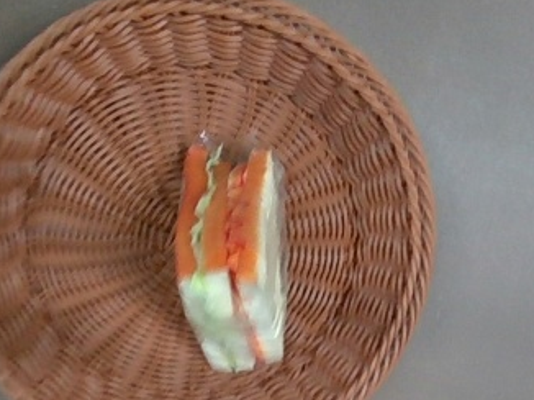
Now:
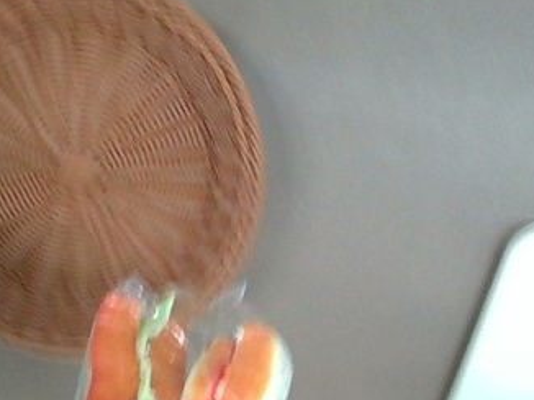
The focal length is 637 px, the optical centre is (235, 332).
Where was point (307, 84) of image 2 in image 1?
[469, 157]
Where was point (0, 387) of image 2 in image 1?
out of view
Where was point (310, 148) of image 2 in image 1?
[462, 231]
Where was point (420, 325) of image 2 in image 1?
out of view
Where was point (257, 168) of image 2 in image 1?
[424, 257]
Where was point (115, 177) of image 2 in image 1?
hidden
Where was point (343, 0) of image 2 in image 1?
[523, 65]
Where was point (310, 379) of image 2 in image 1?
out of view
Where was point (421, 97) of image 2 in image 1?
out of view
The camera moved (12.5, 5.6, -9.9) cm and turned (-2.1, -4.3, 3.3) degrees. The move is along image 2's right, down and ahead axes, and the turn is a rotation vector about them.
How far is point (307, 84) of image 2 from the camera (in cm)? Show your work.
In image 1: (469, 157)
Lens distortion: small
Without the rotation = (469, 157) rotated by (2.1, 4.3, -3.3) degrees = (516, 111)
Parallax in x = 516 - 307 = 209 px
Pixels from centre = 516 - 235 = 281 px
Depth = (focal length · move right - pixels from centre · move ahead) / parallax = (637 · 12.5 - 281 · (-9.9)) / 209 = (7962.5 - (-2781.9)) / 209 = 10744.4 / 209 = 51.4 cm
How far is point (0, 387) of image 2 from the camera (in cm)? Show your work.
In image 1: out of view, so can't triangulate
Depth by eye ≈ 58.8 cm
